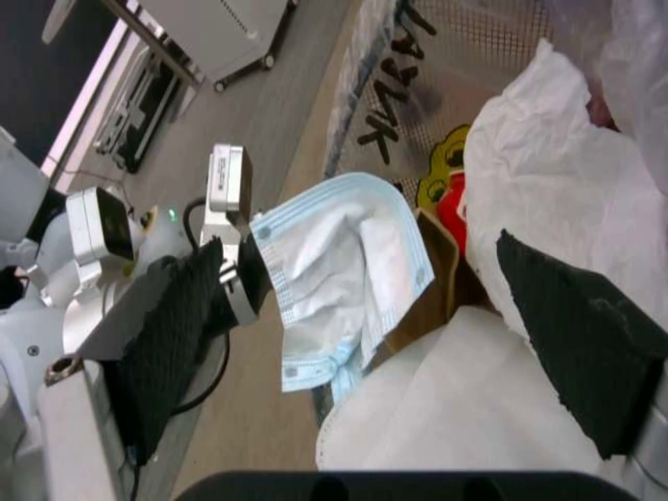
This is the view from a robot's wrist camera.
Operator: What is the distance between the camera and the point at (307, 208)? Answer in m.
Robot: 0.20 metres
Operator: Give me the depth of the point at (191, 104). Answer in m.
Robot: 2.27 metres
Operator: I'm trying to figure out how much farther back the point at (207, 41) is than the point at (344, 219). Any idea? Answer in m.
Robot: 1.40 metres
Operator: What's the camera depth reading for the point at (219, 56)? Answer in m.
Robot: 1.65 metres
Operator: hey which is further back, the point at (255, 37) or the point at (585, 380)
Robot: the point at (255, 37)
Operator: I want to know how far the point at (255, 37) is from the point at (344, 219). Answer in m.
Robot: 1.50 metres
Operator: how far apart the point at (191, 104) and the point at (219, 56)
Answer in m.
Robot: 0.73 metres
